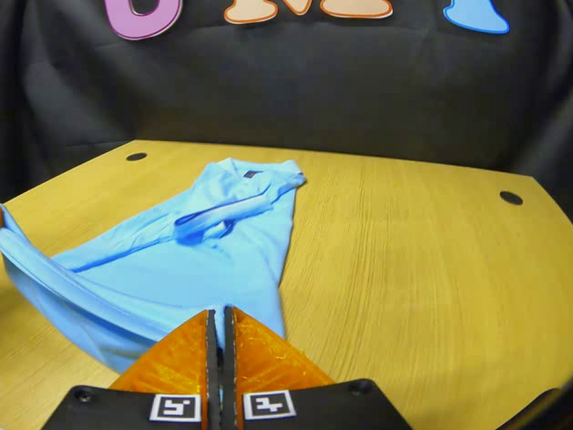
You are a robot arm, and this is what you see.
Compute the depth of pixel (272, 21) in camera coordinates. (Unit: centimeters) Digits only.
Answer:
48.9
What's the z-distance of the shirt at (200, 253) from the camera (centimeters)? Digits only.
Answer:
32.9
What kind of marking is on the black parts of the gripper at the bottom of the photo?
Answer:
Black and white square markers
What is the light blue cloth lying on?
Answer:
A yellowish wooden table
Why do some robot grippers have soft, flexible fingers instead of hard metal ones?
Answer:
Soft fingers can bend to fit an object's shape and hold it gently without damaging it.
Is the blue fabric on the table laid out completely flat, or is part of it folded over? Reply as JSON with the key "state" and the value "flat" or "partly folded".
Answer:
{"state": "partly folded"}
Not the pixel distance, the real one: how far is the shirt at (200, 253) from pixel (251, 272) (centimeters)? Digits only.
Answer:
7.5
